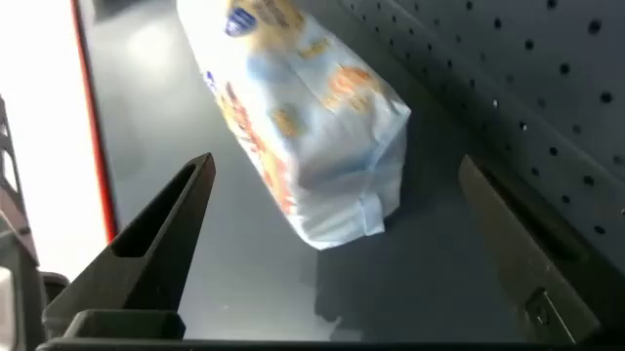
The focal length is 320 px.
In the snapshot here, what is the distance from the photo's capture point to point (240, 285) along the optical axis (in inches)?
8.66

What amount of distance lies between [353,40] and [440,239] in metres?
0.221

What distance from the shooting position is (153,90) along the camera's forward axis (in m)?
0.334

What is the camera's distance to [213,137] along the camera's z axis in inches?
11.32

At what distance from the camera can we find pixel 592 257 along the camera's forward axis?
7.6 cm

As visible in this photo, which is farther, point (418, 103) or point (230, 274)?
point (418, 103)

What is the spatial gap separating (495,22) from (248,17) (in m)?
0.149

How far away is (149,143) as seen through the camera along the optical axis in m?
0.296

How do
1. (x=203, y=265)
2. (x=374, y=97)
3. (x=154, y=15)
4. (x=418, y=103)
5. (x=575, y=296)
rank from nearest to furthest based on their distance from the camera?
(x=575, y=296)
(x=374, y=97)
(x=203, y=265)
(x=418, y=103)
(x=154, y=15)

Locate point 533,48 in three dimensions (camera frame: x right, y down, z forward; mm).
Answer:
(125, -72, 178)

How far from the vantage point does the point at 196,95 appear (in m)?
0.319

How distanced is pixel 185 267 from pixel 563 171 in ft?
0.713

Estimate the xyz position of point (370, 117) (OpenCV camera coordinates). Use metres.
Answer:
(0.028, -0.028, 0.150)

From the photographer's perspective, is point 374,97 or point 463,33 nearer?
point 374,97

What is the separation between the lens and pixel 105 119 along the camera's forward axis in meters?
0.322

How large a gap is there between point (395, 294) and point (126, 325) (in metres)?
0.174

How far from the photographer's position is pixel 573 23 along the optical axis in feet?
0.510

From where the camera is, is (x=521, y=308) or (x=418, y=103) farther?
(x=418, y=103)

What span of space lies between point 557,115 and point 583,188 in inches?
1.82

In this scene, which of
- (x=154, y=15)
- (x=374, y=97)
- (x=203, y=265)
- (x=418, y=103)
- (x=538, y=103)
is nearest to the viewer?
(x=374, y=97)

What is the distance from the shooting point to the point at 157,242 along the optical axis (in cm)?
8.1

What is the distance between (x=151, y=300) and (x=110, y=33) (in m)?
0.441

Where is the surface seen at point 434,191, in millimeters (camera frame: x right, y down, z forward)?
(90, 11, 234)
